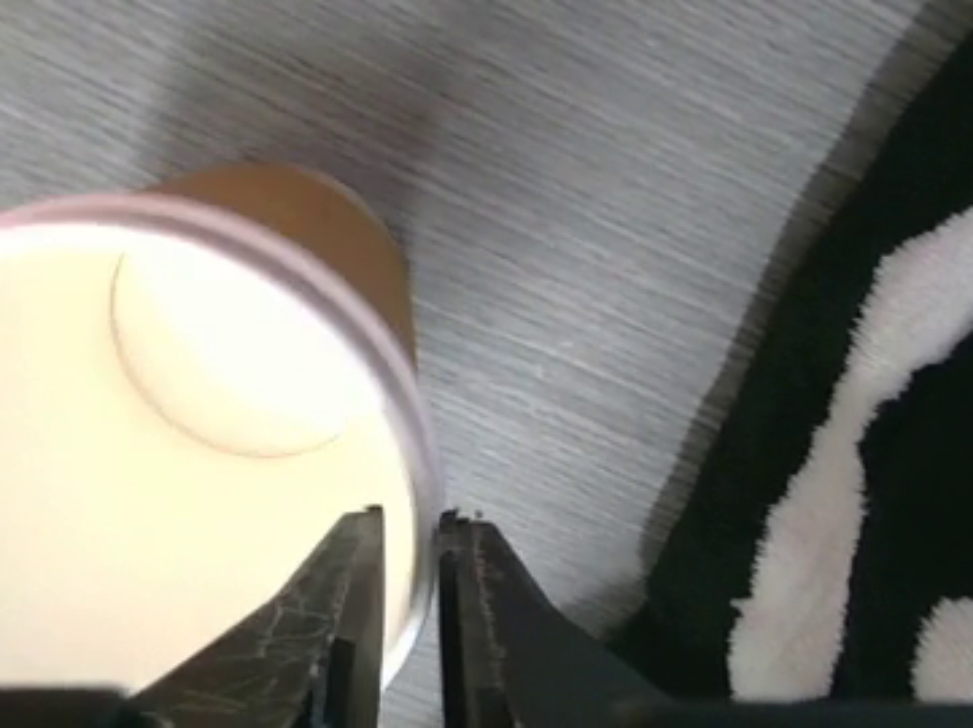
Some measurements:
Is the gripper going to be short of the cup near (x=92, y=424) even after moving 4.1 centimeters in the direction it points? yes
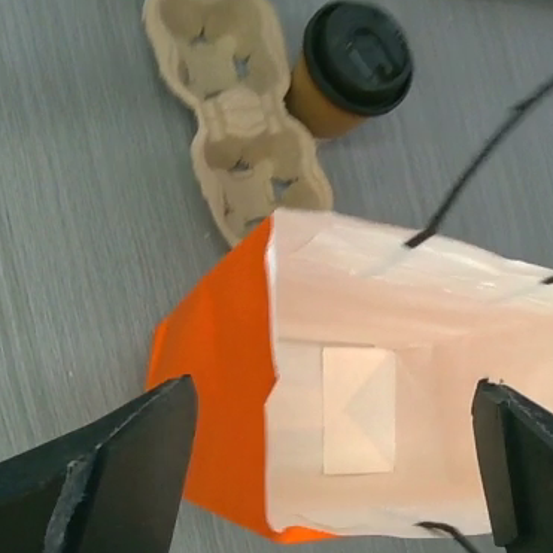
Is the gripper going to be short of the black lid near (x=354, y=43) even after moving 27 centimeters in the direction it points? yes
